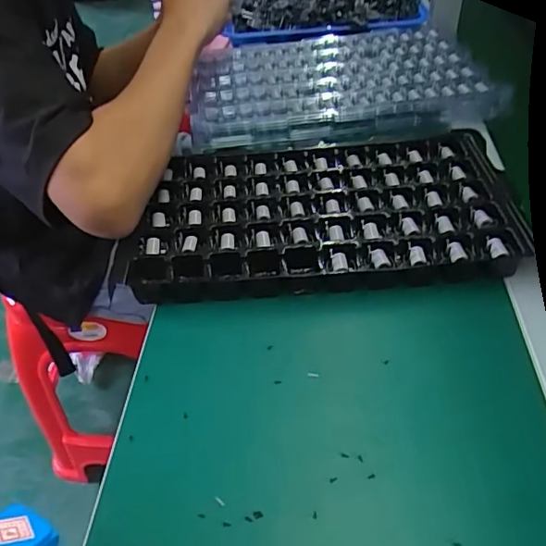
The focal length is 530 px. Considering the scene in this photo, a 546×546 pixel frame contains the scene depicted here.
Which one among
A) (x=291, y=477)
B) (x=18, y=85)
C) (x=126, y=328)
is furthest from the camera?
(x=126, y=328)

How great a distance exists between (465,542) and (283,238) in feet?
0.889

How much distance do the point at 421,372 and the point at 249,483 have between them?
0.488ft

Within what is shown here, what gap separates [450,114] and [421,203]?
179mm

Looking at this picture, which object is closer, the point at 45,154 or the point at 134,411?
the point at 134,411

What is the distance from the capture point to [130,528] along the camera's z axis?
319mm

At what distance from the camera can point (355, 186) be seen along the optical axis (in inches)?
20.60

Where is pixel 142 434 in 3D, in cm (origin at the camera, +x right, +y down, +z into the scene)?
(-9.0, 11.2, 36.6)

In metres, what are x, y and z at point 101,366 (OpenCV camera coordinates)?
(-0.403, 0.218, 1.235)

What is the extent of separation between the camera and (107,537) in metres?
0.315

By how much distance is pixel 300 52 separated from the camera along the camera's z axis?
0.719 metres

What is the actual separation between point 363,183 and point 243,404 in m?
0.263

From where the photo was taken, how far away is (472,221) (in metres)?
0.466

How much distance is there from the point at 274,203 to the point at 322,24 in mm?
413

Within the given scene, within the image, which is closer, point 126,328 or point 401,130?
point 401,130

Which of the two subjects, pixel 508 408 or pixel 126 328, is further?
pixel 126 328

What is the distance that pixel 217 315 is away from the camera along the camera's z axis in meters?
0.446

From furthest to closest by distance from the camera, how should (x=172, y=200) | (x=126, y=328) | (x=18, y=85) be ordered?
(x=126, y=328), (x=172, y=200), (x=18, y=85)

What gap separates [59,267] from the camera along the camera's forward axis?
25.64 inches

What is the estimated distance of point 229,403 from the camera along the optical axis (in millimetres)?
378

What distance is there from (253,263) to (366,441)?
0.588 feet

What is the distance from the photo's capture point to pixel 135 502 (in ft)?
1.087

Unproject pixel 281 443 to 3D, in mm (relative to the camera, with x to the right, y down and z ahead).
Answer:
(6, 115, 354)
